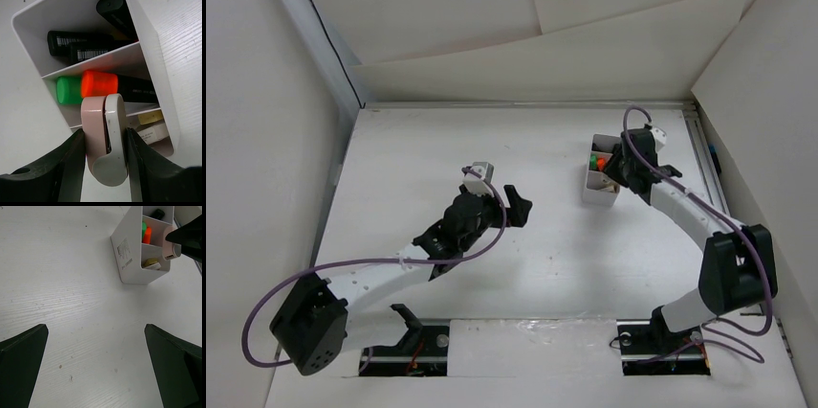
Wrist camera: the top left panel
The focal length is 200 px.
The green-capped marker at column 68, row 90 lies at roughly 7.2 inches from the camera.
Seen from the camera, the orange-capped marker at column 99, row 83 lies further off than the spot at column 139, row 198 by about 4.1 inches.
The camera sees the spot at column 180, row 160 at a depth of 9.3 inches.
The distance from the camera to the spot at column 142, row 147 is 4.0 inches.
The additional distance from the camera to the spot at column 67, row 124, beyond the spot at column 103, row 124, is 2.5 inches.
